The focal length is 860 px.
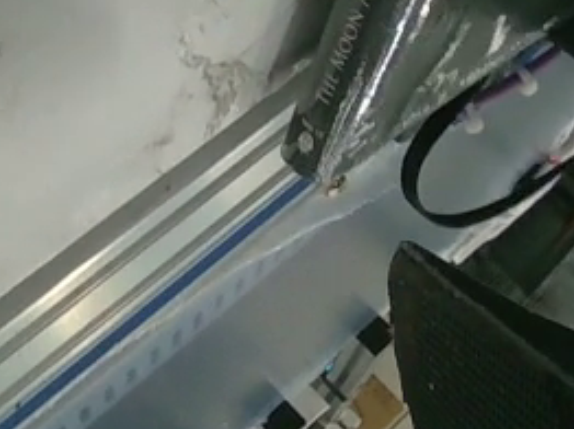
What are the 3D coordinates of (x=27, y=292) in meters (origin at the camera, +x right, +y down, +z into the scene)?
(-0.063, 0.019, 0.204)

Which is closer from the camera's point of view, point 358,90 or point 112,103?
point 112,103

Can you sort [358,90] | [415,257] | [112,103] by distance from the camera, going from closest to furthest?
1. [415,257]
2. [112,103]
3. [358,90]

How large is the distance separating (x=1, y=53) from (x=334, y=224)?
0.27 meters

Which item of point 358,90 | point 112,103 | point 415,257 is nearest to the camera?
point 415,257

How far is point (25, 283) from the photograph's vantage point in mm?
200

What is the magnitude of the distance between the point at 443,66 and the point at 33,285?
121mm

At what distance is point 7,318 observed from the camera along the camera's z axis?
0.677ft

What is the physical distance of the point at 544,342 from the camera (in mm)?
106

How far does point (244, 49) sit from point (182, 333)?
0.16 meters

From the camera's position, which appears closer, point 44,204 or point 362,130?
point 44,204

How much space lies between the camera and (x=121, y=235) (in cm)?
22.3

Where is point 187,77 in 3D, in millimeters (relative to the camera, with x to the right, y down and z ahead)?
(-22, -30, 188)

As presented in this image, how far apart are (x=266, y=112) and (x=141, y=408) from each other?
18.1cm

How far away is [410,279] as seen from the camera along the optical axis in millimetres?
142

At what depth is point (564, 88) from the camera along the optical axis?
0.63 m

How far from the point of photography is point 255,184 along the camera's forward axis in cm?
27.6

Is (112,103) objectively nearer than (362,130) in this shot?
Yes

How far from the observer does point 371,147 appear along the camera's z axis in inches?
9.17

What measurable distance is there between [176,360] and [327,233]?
0.296 feet

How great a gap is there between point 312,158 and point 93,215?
0.191 feet

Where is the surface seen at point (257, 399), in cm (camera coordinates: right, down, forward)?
(-2.3, 13.0, 62.1)

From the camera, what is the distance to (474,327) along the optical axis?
115 mm
